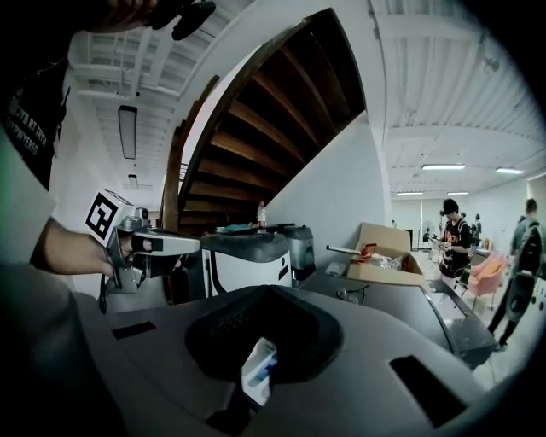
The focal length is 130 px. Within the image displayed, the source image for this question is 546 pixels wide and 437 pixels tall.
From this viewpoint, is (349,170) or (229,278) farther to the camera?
(349,170)

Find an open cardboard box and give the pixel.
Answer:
(384,256)

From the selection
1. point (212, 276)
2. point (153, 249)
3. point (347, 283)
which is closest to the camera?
point (153, 249)

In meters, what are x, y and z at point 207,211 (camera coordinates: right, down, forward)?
(-0.803, -0.107, 1.520)

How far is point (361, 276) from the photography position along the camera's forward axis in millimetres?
666

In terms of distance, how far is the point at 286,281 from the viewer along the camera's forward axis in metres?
0.79

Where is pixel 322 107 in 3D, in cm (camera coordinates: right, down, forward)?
(49.5, -110.7, 97.6)

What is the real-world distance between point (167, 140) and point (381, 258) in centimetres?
297.2

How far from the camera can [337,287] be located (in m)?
0.53

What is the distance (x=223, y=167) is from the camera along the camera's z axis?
1.20m

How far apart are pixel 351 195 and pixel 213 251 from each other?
61.07 inches

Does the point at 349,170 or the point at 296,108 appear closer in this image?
the point at 296,108

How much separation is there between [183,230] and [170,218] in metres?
0.44

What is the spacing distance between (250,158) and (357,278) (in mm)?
1319

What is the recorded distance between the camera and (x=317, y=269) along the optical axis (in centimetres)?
162.5

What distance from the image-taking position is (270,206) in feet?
6.66

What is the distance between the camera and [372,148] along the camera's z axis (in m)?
1.21

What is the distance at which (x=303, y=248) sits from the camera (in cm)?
125.8
